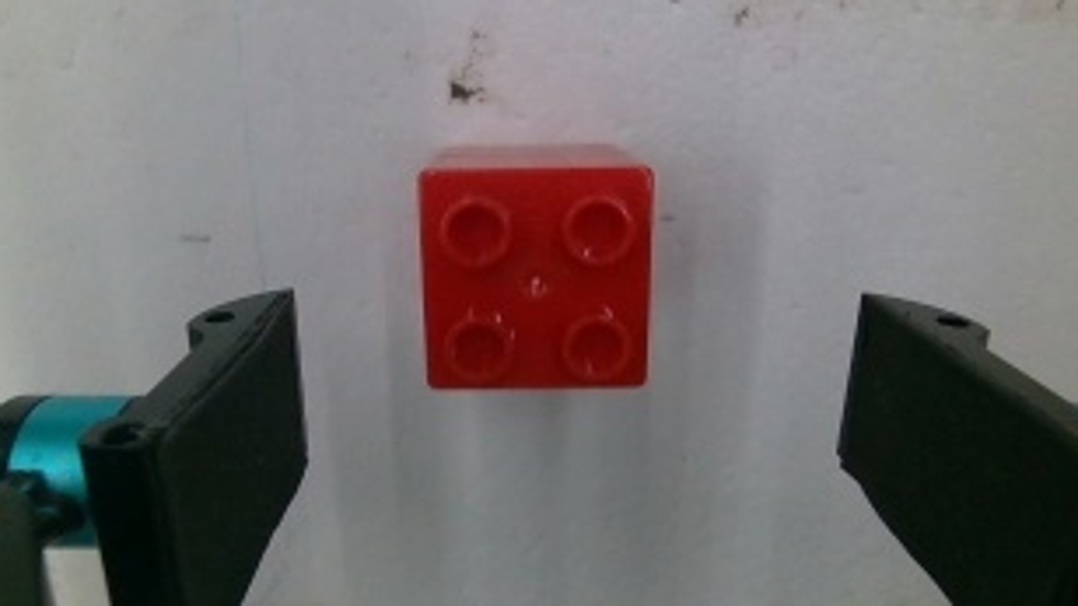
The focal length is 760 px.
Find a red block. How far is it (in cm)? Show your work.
Location: (533, 211)
Endpoints: (425, 267), (649, 267)
Size in the image = 649 - 425 = 224 px
Physical size ≈ 3.0 cm
Depth = focal length · physical size / size in the image = 760 · 3.0 / 224 = 10.2 cm
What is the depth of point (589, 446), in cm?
15.2
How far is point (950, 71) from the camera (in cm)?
13.4
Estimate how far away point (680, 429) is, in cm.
15.1
